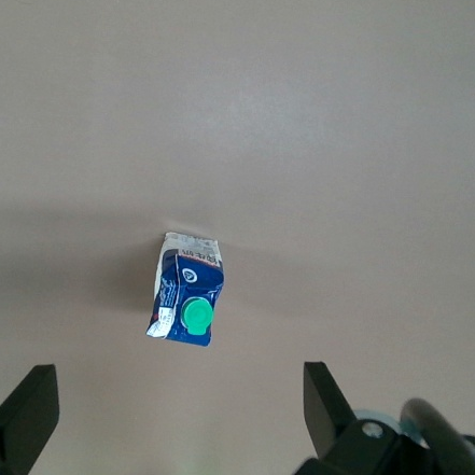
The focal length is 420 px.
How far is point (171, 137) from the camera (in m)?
0.584
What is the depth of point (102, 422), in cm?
64.1
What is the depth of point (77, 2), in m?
0.551
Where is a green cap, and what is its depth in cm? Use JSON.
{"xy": [197, 310], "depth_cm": 41.4}
